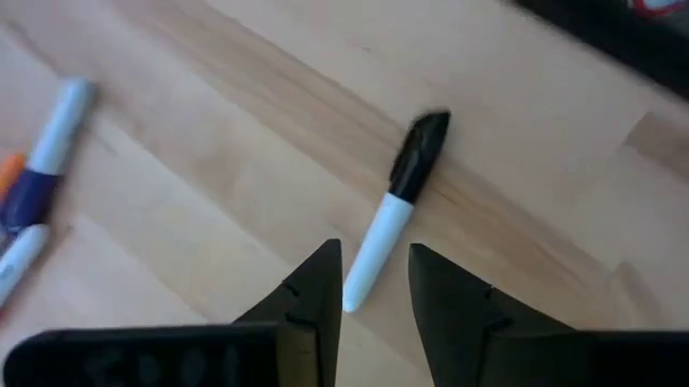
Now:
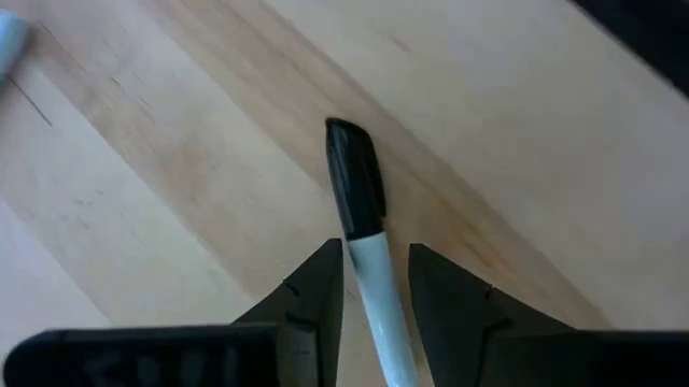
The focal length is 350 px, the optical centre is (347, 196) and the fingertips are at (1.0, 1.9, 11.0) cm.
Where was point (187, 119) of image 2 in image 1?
[214, 131]
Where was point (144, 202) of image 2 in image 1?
[192, 200]
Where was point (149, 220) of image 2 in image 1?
[197, 214]
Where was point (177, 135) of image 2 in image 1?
[209, 144]
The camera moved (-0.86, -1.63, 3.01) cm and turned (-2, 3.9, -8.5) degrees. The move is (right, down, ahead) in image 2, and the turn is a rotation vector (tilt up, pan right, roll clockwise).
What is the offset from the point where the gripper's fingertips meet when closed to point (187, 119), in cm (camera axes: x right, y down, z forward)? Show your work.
Same point in image 1: (214, 131)
Lens distortion: small
Corrected for the turn = (214, 131) rotated by (2, -3.9, 8.5) degrees = (197, 95)
Disparity in y = 95 - 119 = -24 px
Pixels from centre = 95 - 196 = -101 px
Depth = (focal length * move down - pixels from centre * move ahead) / disparity = (350 * (-1.63) - (-101) * 3.01) / (-24) = (-570.5 - (-304.01)) / (-24) = -266.49 / (-24) = 11.1 cm
Right of the camera = (x - centre x) * depth / focal length = (187 - 347) * 11.1 / 350 = -5.1 cm
Down from the camera = (y - centre y) * depth / focal length = (119 - 196) * 11.1 / 350 = -2.4 cm
Offset = (right, down, depth) - fingertips = (-5.1, -2.4, 11.1) - (1.0, 1.9, 11.0) = (-6.1, -4.3, 0.1) cm
Between the fingers? no
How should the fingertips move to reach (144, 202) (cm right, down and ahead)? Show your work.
Same point in image 1: (192, 200)
Lens distortion: small
Corrected for the turn = (192, 200) rotated by (2, -3.9, 8.5) degrees = (165, 162)
Disparity in y = 162 - 202 = -40 px
Pixels from centre = 162 - 196 = -34 px
Depth = (focal length * move down - pixels from centre * move ahead) / disparity = (350 * (-1.63) - (-34) * 3.01) / (-40) = (-570.5 - (-102.34)) / (-40) = -468.16 / (-40) = 11.7 cm
Right of the camera = (x - centre x) * depth / focal length = (144 - 347) * 11.7 / 350 = -6.8 cm
Down from the camera = (y - centre y) * depth / focal length = (202 - 196) * 11.7 / 350 = 0.2 cm
Offset = (right, down, depth) - fingertips = (-6.8, 0.2, 11.7) - (1.0, 1.9, 11.0) = (-7.8, -1.7, 0.7) cm
Between the fingers? no
